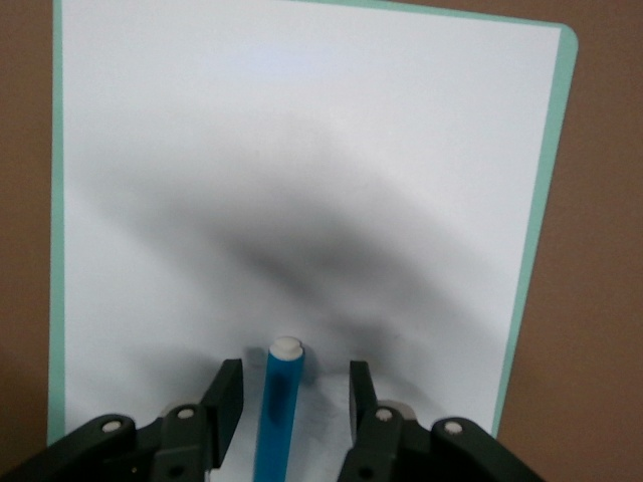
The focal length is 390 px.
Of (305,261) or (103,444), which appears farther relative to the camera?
(305,261)

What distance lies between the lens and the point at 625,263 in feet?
0.59

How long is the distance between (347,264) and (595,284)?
117 mm

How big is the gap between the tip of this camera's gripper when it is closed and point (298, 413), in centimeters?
3.5

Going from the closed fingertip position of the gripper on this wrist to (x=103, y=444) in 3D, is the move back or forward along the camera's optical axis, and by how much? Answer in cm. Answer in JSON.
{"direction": "back", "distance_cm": 6.3}

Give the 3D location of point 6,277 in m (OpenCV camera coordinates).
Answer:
(-0.151, 0.017, 0.183)

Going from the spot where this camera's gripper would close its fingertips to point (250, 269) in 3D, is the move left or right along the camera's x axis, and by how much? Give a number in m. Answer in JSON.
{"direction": "left", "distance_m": 0.023}

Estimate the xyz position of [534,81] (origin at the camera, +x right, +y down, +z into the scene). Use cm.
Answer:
(9.1, -7.0, 16.6)

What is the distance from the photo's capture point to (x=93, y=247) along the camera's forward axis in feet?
0.59

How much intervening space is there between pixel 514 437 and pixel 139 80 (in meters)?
0.24

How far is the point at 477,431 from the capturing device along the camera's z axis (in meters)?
0.11

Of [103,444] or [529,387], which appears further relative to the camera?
[529,387]

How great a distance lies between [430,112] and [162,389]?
0.18 metres

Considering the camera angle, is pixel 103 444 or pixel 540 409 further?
pixel 540 409

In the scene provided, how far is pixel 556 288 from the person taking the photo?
0.18 metres

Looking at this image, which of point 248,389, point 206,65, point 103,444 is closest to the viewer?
point 103,444

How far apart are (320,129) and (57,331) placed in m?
0.16

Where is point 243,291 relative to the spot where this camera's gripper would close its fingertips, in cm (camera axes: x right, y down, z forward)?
(-2.7, -3.7, 1.7)

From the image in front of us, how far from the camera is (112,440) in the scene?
102 mm

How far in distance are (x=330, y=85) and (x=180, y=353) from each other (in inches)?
5.58

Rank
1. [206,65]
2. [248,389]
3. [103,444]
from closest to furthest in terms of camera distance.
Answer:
[103,444], [206,65], [248,389]

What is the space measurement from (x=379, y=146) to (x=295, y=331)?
0.09 m

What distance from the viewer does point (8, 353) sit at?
18.9cm

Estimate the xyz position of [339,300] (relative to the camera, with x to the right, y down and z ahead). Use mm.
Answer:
(7, 27, 181)

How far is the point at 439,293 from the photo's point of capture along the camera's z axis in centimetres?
18.0

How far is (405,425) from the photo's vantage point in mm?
119

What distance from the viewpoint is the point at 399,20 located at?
6.44 inches
